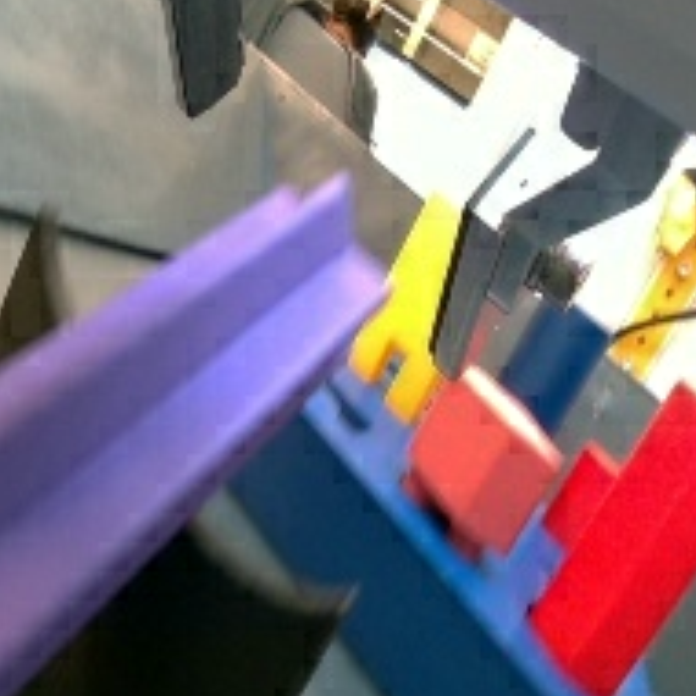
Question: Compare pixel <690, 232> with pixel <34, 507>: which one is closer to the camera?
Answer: Pixel <34, 507> is closer to the camera.

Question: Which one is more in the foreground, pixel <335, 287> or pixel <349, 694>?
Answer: Going with pixel <335, 287>.

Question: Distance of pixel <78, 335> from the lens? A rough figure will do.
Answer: Estimated at 11 centimetres.

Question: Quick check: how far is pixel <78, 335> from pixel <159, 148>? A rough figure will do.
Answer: Straight line: 38 centimetres.

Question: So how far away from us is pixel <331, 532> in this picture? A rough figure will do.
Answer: Close to 26 centimetres.

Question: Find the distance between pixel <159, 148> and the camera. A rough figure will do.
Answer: About 45 centimetres from the camera.

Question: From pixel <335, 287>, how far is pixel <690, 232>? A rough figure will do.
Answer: Close to 51 centimetres.

